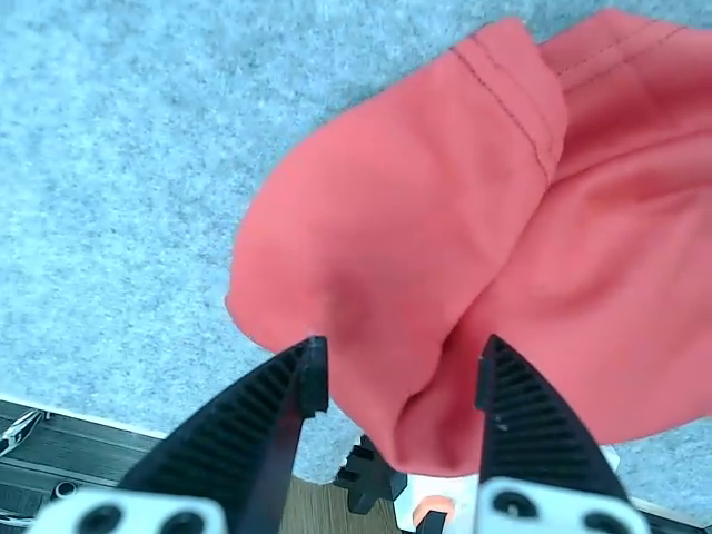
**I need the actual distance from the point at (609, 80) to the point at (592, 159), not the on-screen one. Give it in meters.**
0.025

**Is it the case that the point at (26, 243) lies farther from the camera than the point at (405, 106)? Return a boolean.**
true

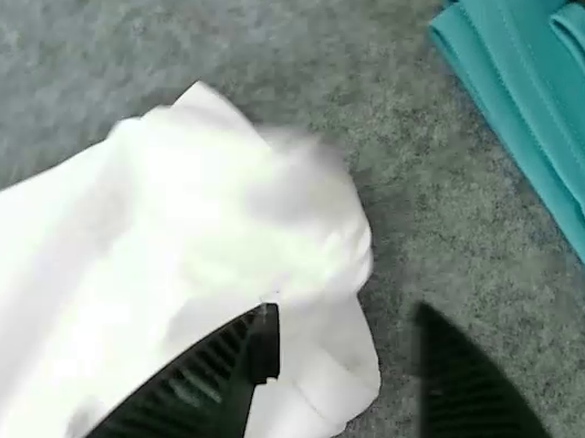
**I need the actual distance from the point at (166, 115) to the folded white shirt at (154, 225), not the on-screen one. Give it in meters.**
0.036

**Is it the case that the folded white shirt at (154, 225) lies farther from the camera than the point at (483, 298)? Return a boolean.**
false

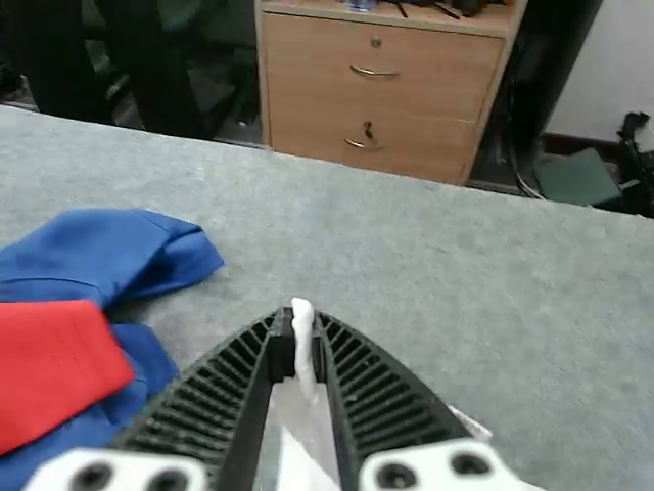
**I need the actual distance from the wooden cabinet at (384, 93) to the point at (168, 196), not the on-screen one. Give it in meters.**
0.848

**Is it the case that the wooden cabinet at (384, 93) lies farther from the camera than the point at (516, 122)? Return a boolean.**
false

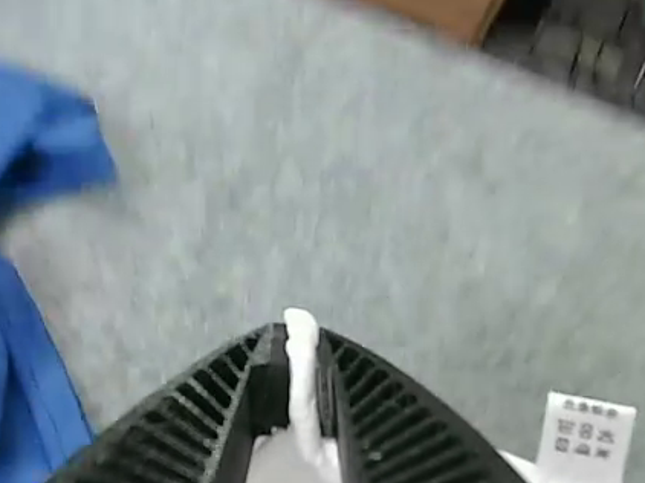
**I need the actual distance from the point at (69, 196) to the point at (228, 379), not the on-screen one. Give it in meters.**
0.220

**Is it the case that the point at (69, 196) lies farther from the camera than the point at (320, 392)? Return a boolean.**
true

